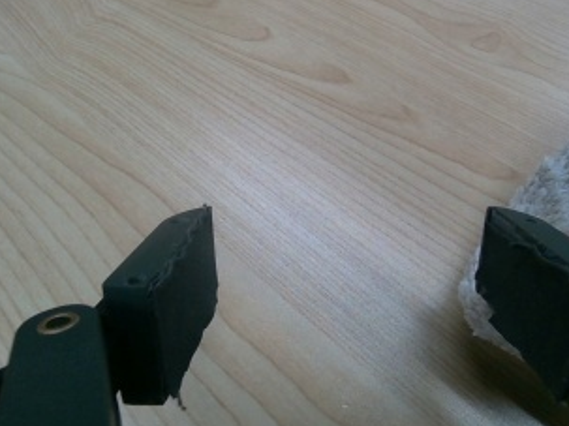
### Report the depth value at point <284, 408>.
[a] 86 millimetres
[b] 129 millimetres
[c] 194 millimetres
[b]

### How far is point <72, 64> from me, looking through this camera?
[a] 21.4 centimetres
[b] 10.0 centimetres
[a]

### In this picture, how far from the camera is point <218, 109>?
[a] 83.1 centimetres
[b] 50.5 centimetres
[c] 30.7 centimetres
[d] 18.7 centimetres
[d]

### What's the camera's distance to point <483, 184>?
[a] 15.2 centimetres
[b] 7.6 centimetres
[a]

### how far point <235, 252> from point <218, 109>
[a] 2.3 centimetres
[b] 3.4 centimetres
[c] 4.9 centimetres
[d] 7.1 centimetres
[d]

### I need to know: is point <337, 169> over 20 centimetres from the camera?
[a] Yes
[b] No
[b]

